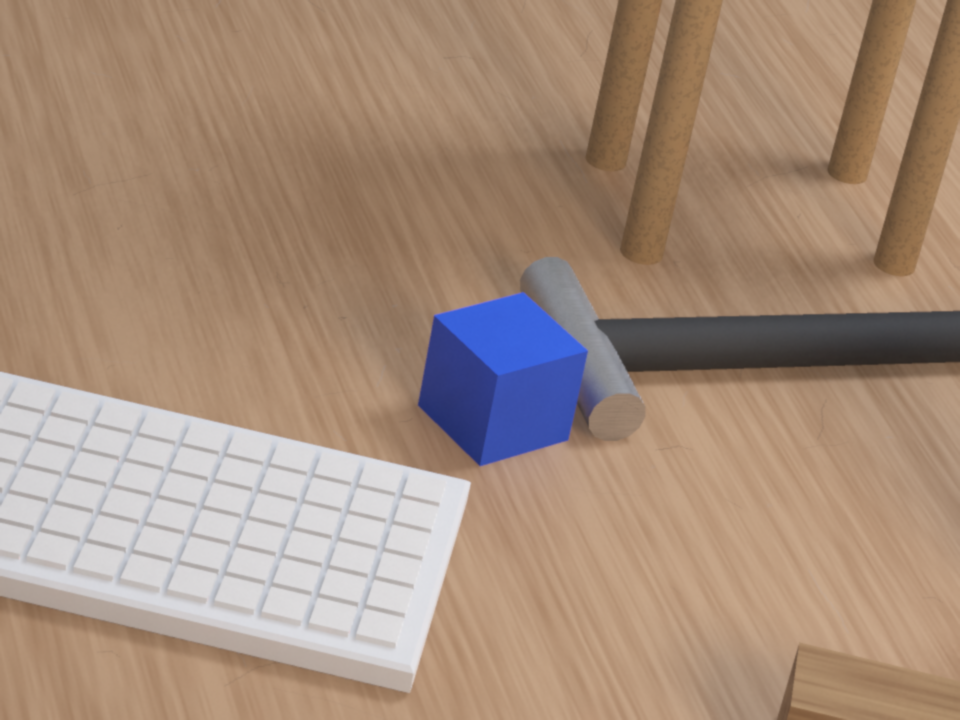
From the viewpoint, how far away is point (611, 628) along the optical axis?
1.14 meters

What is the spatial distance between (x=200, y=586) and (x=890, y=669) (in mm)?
271

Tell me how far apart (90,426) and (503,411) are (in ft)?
0.58

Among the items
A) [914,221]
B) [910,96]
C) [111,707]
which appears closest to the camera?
[111,707]

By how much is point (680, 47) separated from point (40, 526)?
1.304ft

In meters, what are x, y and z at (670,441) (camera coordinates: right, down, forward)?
(0.086, 0.037, 1.258)

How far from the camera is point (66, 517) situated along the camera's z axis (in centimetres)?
111.7

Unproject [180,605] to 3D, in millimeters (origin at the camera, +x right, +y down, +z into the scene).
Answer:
(-117, 96, 1089)

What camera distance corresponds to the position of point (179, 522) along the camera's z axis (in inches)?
44.34

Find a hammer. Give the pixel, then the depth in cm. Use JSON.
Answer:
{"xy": [721, 343], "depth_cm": 129.5}

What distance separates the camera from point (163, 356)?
1.25m

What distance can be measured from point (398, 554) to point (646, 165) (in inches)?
11.84

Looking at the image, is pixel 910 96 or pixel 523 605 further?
pixel 910 96

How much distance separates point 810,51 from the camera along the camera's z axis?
160.2cm

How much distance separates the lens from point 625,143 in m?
1.45

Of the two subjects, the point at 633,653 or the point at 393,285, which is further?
the point at 393,285

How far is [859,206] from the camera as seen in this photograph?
1463 mm

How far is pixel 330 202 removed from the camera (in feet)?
4.53
